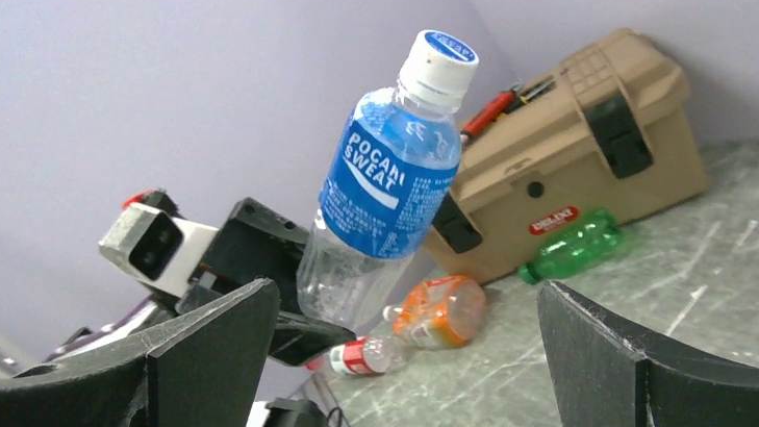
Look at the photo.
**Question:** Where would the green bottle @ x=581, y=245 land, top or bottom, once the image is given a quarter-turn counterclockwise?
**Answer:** top

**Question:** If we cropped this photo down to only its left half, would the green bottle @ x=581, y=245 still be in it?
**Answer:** no

